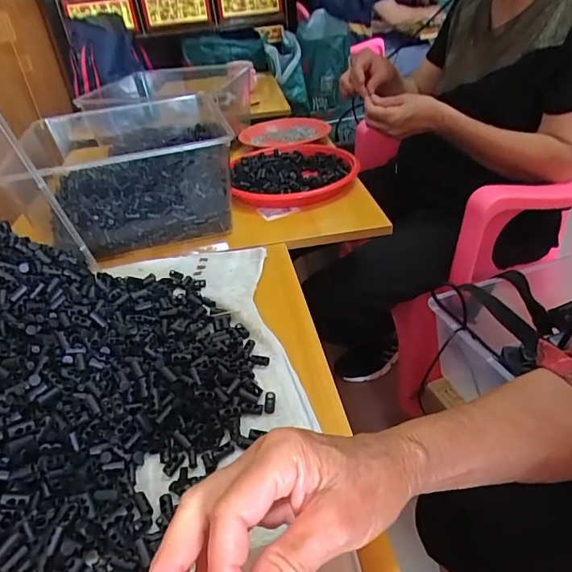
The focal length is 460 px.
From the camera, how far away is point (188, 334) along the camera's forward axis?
1.557ft

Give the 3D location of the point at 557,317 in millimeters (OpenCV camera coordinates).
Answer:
(471, 55, 794)

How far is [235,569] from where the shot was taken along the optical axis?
0.21 meters

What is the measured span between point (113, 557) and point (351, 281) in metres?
0.56

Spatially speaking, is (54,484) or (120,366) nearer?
(54,484)

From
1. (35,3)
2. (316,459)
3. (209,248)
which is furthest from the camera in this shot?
(35,3)

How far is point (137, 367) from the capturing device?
1.304 ft

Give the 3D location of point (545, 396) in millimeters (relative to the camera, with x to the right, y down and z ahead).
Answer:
(190, 81, 335)

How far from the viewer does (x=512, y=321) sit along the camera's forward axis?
28.80 inches

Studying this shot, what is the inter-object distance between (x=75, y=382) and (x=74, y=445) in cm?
5.4

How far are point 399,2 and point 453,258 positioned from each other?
7.006ft

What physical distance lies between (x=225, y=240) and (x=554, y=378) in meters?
0.46

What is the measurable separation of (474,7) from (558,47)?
0.23 m

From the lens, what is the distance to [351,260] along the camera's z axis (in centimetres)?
80.6

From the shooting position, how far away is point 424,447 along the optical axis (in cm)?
27.2

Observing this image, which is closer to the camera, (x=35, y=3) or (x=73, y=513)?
(x=73, y=513)

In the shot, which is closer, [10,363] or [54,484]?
[54,484]

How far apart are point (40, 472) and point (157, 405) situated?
94 millimetres

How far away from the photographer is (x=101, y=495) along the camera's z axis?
331 millimetres

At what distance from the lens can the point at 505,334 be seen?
801 millimetres

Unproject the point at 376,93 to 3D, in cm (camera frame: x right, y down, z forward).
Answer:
(15.2, -32.3, 76.8)

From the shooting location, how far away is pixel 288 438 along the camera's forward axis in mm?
240

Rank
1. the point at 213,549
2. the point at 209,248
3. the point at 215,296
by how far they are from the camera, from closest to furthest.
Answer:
the point at 213,549
the point at 215,296
the point at 209,248
